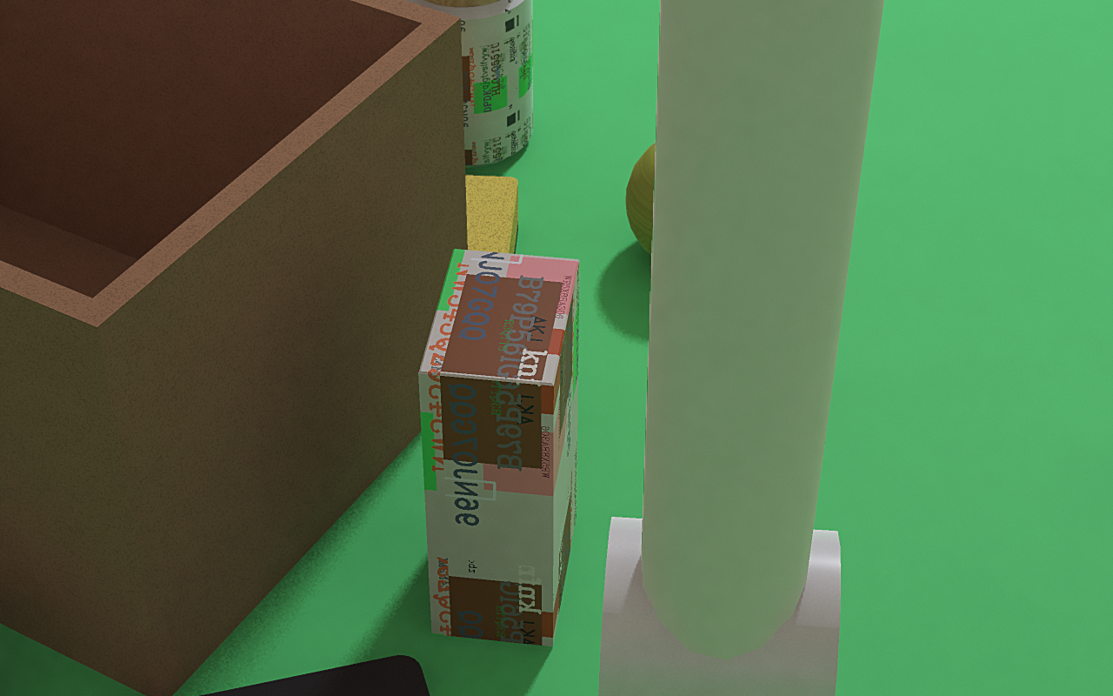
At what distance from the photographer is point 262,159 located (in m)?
0.898

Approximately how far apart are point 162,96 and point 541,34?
34.9 centimetres

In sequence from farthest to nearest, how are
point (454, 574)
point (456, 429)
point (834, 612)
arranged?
point (454, 574), point (456, 429), point (834, 612)

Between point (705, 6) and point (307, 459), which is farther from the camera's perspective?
point (307, 459)

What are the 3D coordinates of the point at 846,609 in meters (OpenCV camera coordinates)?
(0.136, 0.123, 1.001)

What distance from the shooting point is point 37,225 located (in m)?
1.222

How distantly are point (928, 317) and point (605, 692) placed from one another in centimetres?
45.0

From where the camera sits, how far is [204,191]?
1133 mm

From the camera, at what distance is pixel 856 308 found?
1.172m

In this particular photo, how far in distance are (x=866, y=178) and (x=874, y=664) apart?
15.03 inches

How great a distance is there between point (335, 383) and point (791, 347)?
388 millimetres

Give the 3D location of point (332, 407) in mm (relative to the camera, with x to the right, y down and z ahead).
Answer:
(-105, 28, 1002)

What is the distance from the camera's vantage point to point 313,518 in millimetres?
1022

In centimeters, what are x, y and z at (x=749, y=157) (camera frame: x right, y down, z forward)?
(5.4, -5.3, 58.9)

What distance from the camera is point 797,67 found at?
22.22 inches

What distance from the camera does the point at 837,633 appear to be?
77.0cm

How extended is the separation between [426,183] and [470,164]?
256 mm

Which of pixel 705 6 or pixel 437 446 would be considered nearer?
pixel 705 6

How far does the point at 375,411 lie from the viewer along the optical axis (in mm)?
1042

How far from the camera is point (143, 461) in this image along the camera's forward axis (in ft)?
2.867

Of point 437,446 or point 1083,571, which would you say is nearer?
point 437,446

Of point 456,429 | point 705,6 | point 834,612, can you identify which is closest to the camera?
point 705,6

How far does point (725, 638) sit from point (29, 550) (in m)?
0.342
